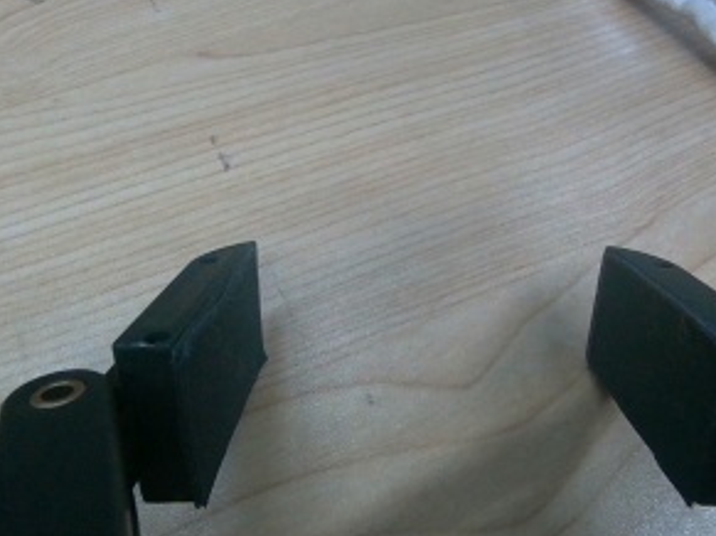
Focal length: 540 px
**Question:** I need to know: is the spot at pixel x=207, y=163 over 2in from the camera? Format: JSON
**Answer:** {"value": true}

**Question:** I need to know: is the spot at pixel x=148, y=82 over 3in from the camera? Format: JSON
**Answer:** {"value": true}

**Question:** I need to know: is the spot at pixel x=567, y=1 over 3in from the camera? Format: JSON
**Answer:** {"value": true}

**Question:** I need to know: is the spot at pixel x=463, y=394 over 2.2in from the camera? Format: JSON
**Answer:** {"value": true}

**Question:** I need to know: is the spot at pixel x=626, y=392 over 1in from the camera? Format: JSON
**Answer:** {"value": true}

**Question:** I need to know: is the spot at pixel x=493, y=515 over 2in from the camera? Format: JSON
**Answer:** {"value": true}

